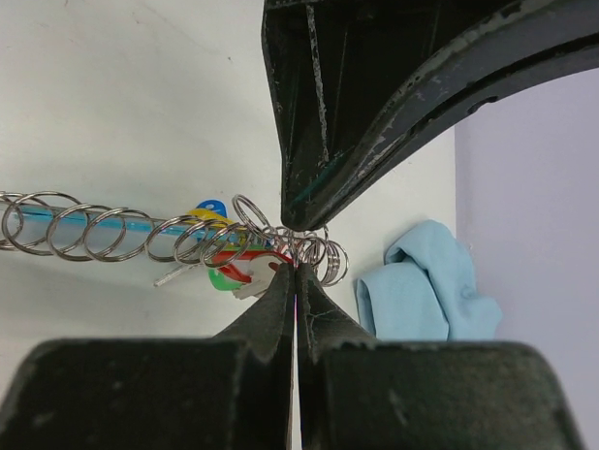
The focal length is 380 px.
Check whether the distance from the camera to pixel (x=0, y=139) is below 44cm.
yep

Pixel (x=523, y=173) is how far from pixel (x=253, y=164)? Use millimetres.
roughly 533mm

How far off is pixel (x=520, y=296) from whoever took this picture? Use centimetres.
roughly 59.6cm

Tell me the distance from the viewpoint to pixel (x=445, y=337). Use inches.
roughly 17.1in

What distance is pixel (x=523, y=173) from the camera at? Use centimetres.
roughly 64.3cm

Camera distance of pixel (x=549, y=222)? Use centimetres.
roughly 59.7cm

